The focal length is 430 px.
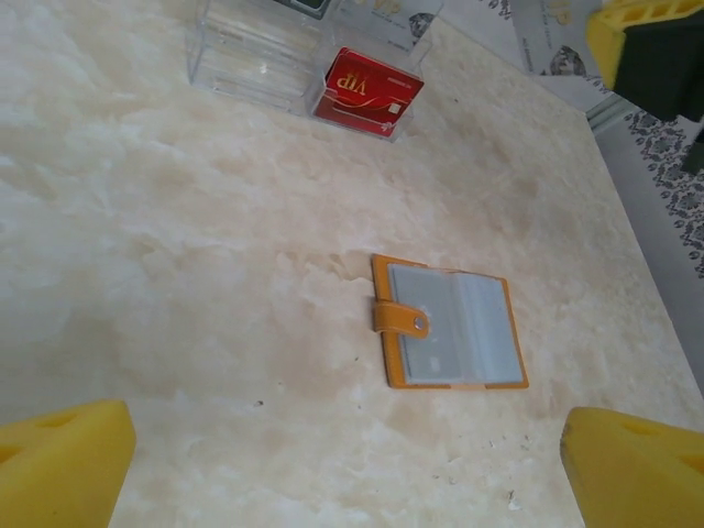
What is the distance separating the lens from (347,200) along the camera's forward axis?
0.35 metres

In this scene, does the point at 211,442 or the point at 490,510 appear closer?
the point at 211,442

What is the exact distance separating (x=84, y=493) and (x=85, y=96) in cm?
25.7

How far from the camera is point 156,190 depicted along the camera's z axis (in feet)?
0.86

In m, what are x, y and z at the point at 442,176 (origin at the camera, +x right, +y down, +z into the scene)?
(0.102, -0.094, 0.447)

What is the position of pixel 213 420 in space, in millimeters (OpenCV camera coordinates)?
(-69, 81, 228)

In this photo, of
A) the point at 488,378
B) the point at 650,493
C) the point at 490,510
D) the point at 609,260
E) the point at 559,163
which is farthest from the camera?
the point at 559,163

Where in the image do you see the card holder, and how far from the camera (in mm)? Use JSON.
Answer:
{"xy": [449, 322], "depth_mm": 349}

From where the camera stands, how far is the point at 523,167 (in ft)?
1.86

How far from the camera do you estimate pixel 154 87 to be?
0.29 meters

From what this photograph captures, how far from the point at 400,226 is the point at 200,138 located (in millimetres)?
177

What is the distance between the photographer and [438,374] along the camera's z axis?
0.32 metres

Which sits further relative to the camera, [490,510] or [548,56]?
[490,510]

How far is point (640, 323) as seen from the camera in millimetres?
580

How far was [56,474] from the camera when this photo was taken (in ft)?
0.23

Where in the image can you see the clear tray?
(253, 61)

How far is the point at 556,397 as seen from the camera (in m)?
0.41

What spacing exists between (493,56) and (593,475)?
71.5 cm

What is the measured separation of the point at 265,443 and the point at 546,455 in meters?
0.26
